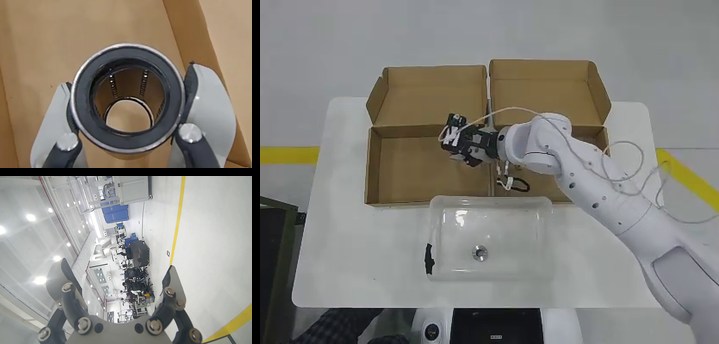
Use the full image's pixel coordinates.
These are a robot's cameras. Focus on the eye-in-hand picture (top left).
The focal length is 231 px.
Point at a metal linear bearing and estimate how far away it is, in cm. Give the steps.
Position in the image: (126, 137)
Edge pixels: (123, 154), (132, 44)
Apparent size = √((132 - 123)² + (154 - 44)²) = 110 px
True size ≈ 5.2 cm
Depth = focal length × true size / apparent size = 231 × 5.2 / 110 = 10.9 cm
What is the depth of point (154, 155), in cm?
24.8
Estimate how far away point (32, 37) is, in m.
0.26
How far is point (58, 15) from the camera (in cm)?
26.9
